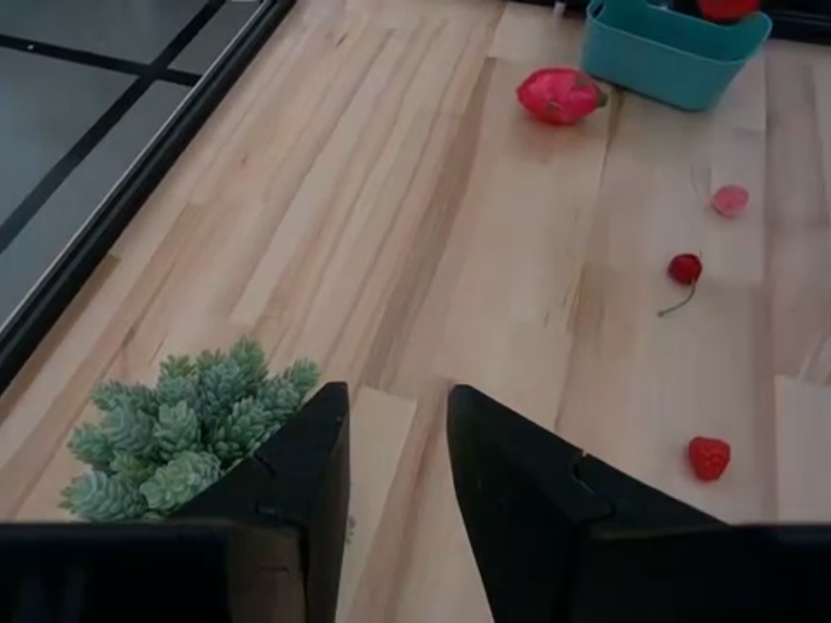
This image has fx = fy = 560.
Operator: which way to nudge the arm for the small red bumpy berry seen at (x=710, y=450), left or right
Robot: right
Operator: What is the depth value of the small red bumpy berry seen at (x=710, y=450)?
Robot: 352 mm
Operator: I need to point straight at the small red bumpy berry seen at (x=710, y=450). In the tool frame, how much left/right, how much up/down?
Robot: right by 220 mm, down by 145 mm
